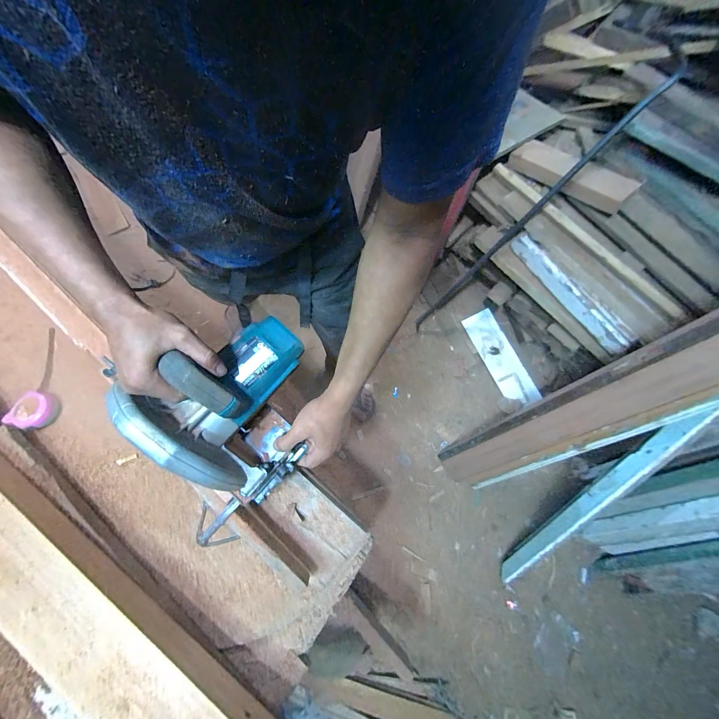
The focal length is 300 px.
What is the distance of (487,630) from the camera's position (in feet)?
3.12

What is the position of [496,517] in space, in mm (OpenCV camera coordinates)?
(476, 548, 1048)

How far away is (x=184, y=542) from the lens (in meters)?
0.53

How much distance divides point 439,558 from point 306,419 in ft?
3.02

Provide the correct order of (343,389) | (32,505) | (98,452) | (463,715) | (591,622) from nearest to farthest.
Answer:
(343,389) → (32,505) → (98,452) → (463,715) → (591,622)

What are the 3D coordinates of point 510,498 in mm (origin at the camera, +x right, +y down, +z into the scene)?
(528, 487, 1057)

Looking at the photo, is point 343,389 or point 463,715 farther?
point 463,715

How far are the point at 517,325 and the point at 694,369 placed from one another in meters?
0.62

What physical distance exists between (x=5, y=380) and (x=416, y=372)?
113.5 cm

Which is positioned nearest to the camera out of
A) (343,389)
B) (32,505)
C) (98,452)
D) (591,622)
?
(343,389)

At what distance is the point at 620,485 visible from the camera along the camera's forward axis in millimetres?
760

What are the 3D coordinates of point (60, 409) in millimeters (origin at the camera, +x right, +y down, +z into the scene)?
(-570, 96, 575)

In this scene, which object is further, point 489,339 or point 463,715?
point 489,339

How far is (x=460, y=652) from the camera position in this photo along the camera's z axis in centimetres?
92.5

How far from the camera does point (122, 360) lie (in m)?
0.31

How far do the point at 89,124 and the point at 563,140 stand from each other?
1.39 m

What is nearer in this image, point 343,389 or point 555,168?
point 343,389

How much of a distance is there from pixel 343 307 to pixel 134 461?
1.608 feet

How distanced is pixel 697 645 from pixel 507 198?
60.62 inches

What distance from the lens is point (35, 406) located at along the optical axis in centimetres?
55.8

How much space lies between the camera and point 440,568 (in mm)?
1021

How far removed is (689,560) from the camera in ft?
2.44

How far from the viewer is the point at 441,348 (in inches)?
50.05
